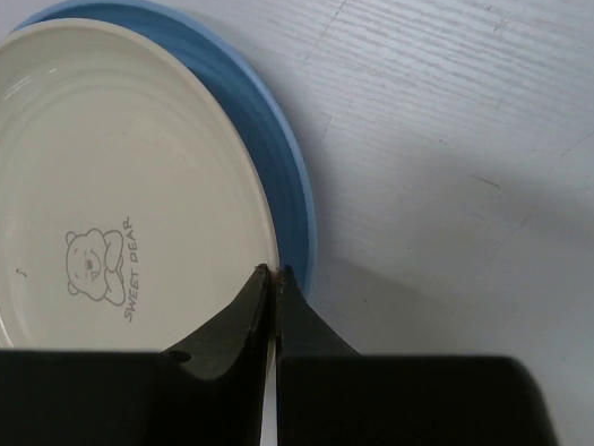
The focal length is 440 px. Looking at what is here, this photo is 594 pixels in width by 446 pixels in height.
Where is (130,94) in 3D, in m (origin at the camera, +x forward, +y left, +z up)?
(0.179, 0.068, 0.052)

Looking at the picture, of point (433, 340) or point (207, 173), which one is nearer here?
point (207, 173)

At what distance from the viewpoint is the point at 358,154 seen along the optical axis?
0.628 ft

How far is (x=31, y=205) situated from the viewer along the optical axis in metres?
0.21

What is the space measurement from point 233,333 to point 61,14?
206 mm

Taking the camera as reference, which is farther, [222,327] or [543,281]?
[543,281]

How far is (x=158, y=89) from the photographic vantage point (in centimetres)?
17.3

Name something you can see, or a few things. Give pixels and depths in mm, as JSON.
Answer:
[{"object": "cream plate", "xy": [78, 177], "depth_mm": 201}, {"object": "light blue plate", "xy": [272, 143], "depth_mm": 190}]

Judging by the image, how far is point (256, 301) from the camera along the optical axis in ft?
0.36

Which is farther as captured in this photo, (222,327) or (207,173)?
(207,173)

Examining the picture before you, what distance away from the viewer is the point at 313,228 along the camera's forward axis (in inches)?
7.65

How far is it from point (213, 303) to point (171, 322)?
24 millimetres

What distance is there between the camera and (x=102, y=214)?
0.20 m

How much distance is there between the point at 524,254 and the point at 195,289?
0.446 feet

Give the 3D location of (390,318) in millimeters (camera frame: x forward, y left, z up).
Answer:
(201, -43, -44)

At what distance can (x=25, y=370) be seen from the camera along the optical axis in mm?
32

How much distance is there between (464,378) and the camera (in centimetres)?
3.2
